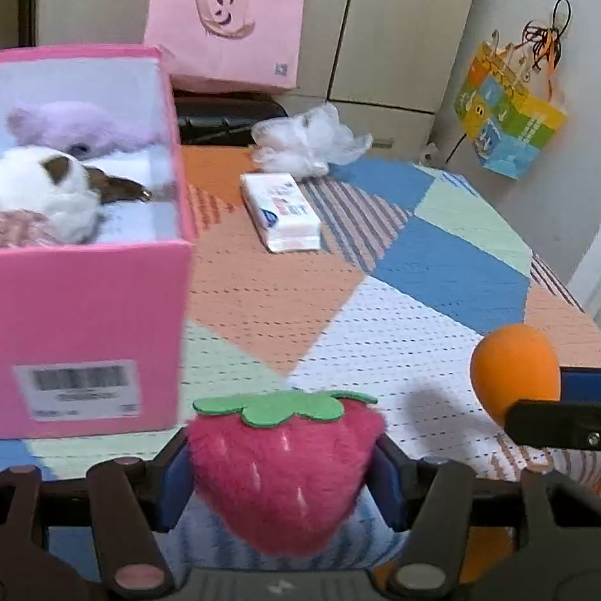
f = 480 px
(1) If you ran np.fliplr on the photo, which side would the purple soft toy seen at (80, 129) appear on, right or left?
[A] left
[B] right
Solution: [B] right
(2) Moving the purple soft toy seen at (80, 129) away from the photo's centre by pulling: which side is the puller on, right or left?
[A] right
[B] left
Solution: [B] left
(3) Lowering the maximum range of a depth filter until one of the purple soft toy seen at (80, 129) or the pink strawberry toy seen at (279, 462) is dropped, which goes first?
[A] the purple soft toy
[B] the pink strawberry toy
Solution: [A] the purple soft toy
